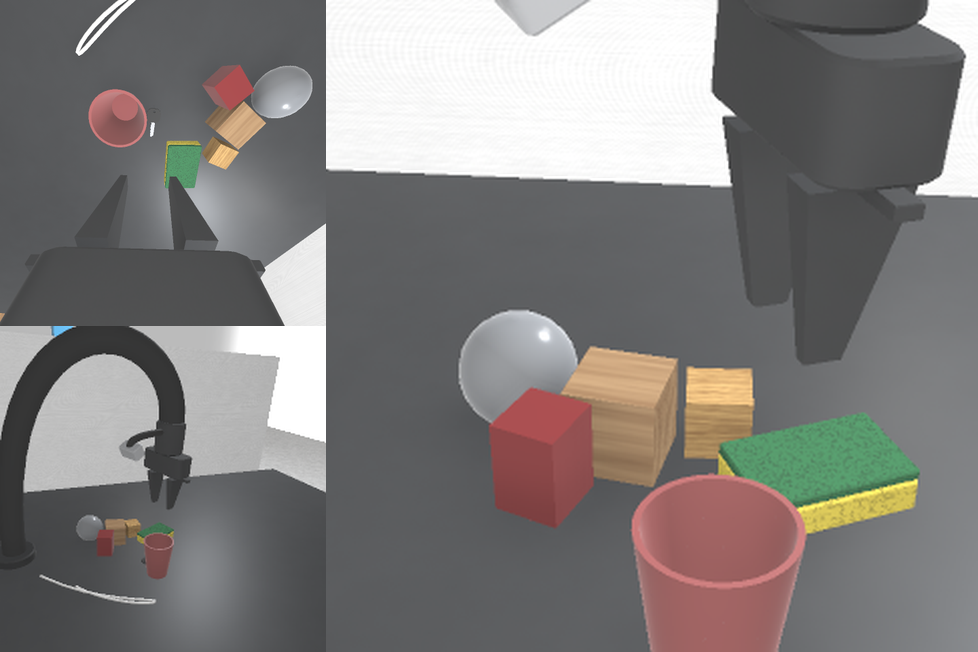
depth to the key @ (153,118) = 0.272 m.
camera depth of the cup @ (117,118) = 0.263 m.
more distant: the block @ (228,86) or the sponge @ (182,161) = The sponge.
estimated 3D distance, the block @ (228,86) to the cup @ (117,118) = 0.164 m.
